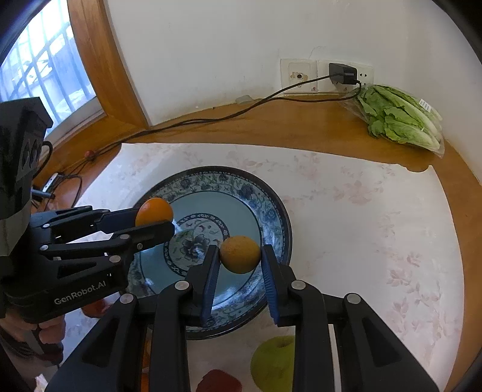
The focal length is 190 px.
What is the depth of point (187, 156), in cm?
27.6
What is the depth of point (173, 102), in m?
0.368
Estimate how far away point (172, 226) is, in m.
0.145
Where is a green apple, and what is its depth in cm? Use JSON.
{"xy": [273, 359], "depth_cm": 7.7}
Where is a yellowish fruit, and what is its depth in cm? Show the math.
Location: (240, 253)
Edges: (240, 235), (240, 273)
Apparent size = 273 - 235 = 38 px
Physical size ~ 2.5 cm
Distance = focal length * physical size / apparent size = 190 * 2.5 / 38 = 12.5 cm
